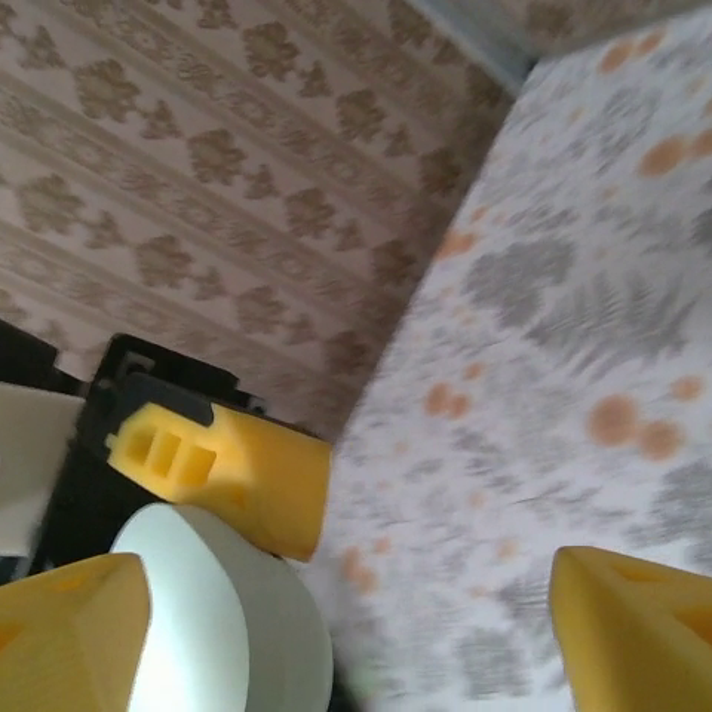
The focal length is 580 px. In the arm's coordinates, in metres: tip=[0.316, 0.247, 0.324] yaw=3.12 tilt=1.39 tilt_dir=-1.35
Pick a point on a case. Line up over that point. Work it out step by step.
Case: pixel (221, 625)
Spot straight below the gripper: right of the picture
Offset right in the picture ≈ -0.023 m
Offset up in the picture ≈ -0.002 m
Picture right, in the arm's axes = (cos(yaw), sin(yaw)) = (cos(3.12), sin(3.12)) = (-1.000, 0.022)
Picture up, in the arm's axes = (-sin(yaw), cos(yaw)) = (-0.022, -1.000)
Move = offset right × picture right + offset up × picture up = -0.023 × (-1.000, 0.022) + (-0.002) × (-0.022, -1.000) = (0.023, 0.001) m
Goal = tip + move = (0.316, 0.247) + (0.023, 0.001) = (0.339, 0.248) m
Length of the move = √(0.023² + 0.001²) = 0.023 m
Lined up before moving (within 0.02 m)? 0.023 ≥ 0.02, so no
